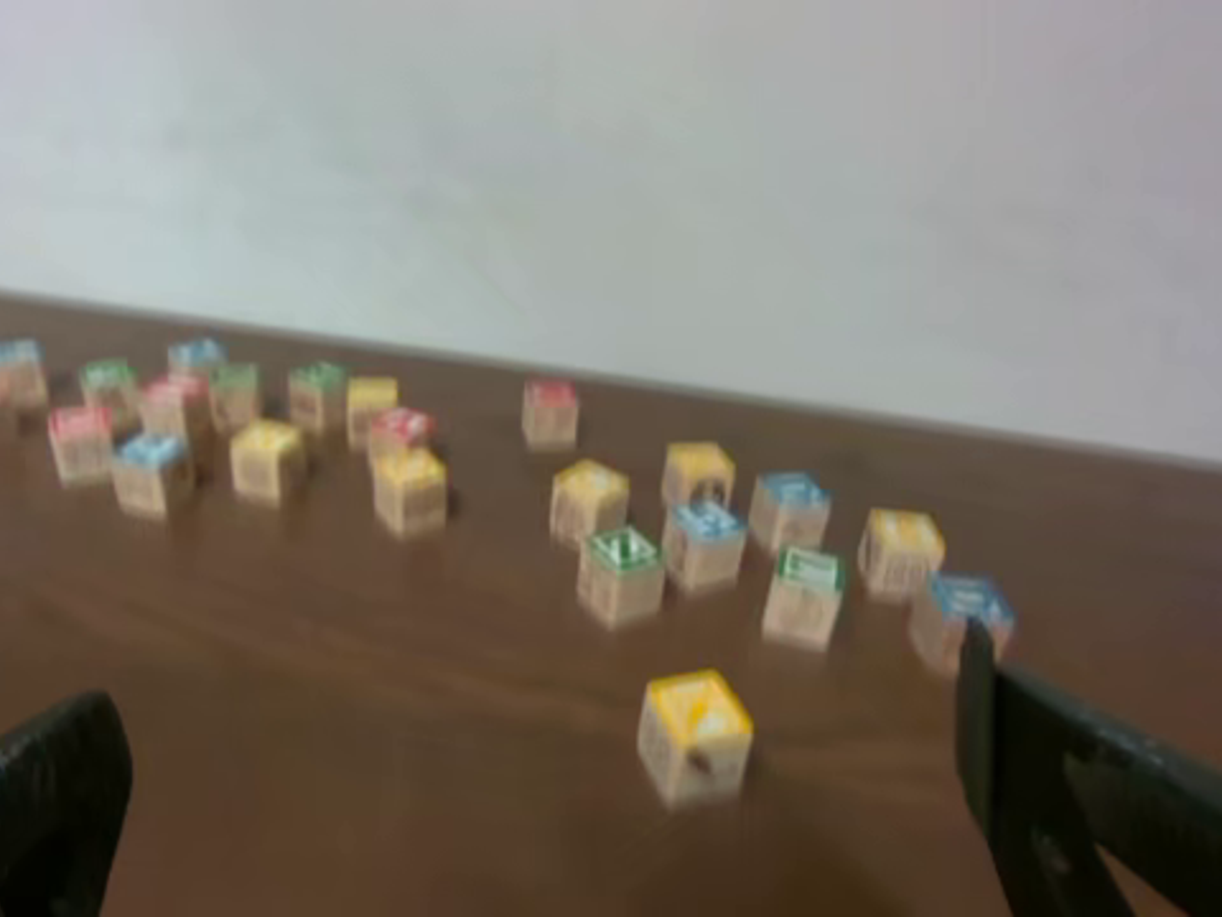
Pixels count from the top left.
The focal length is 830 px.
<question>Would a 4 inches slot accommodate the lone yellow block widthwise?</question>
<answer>Yep.</answer>
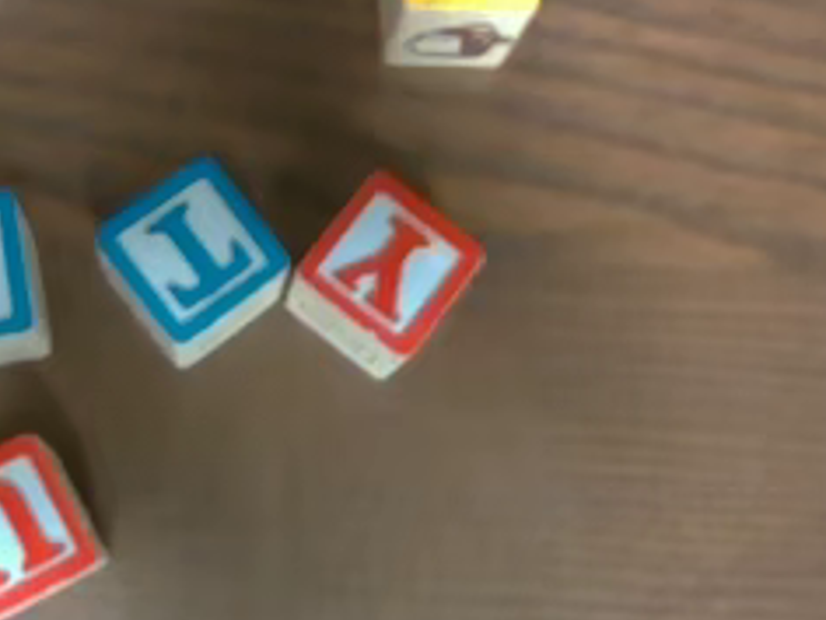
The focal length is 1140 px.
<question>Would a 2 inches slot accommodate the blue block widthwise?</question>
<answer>Yep.</answer>
